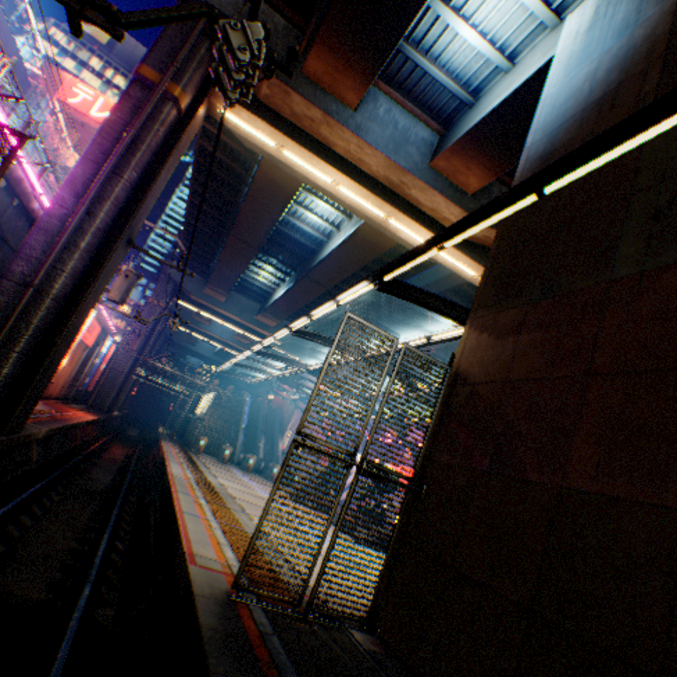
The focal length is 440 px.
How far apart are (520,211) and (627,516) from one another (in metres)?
6.62

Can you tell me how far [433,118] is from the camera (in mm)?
16732

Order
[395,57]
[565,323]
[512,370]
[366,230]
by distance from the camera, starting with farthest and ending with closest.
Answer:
[366,230]
[395,57]
[512,370]
[565,323]

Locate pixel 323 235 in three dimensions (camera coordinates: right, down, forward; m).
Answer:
(-0.91, -6.38, 28.00)

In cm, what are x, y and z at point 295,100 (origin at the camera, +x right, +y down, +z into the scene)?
(-143, -802, 1542)

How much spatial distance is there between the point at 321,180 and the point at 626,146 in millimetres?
14220

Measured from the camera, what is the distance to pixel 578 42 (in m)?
10.5

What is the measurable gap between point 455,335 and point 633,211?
6.03 m

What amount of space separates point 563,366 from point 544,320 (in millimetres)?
1073

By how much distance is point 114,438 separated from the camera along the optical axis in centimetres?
3290

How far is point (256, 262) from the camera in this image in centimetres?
3673

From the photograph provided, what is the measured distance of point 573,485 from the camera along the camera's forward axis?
522 cm

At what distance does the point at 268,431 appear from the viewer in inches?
1839

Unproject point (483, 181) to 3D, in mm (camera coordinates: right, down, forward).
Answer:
(5381, -5813, 16488)

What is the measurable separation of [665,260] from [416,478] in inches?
206

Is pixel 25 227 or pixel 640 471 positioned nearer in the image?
pixel 640 471

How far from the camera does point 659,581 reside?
13.0 ft

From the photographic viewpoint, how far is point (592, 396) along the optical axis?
18.3ft

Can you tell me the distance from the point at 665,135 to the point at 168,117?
517 inches

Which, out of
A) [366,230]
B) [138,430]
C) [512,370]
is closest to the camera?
[512,370]

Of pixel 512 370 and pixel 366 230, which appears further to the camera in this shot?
pixel 366 230

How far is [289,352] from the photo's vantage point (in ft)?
159

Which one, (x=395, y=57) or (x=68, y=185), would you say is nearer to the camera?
(x=68, y=185)
